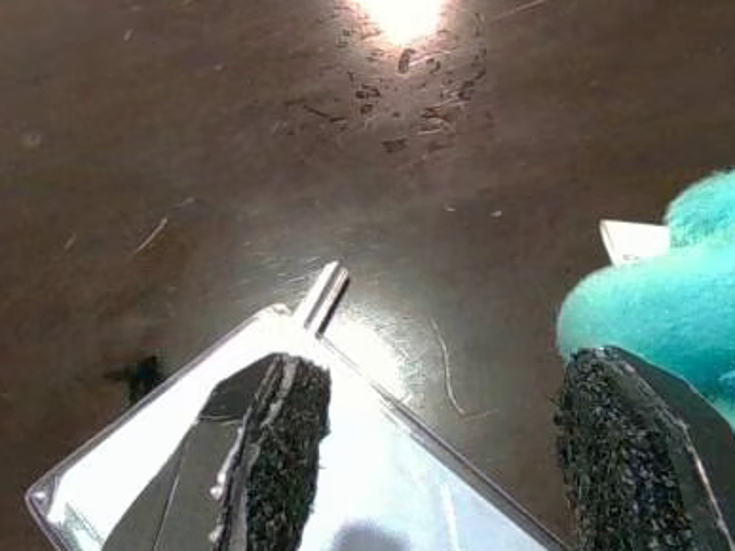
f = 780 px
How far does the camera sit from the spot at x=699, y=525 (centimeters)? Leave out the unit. 7.0
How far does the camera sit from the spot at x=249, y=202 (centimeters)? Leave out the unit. 19.0
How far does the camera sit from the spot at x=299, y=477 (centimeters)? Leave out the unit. 9.8
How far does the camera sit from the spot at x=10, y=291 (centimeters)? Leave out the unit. 18.2
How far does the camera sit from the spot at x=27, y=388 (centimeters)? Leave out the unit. 16.5
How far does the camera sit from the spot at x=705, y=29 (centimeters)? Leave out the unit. 20.3
